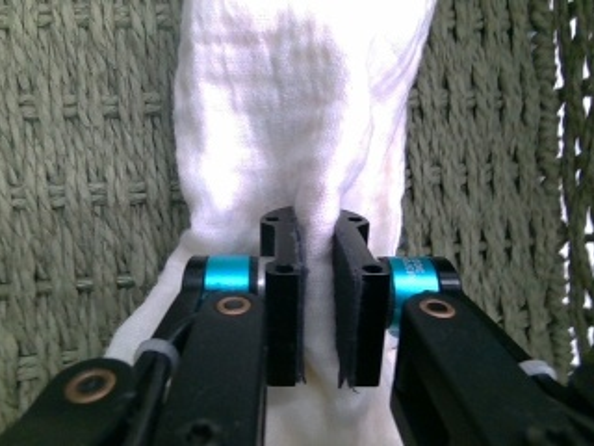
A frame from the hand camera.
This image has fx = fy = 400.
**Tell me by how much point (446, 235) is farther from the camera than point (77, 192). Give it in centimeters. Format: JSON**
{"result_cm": 2.7}

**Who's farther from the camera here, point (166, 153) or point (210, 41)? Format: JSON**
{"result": "point (166, 153)"}

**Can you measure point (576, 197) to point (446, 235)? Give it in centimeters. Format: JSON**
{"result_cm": 4.4}

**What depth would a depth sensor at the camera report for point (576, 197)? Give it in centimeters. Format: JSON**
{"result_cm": 13.5}

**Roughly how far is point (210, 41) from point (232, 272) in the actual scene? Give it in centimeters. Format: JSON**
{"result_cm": 5.2}

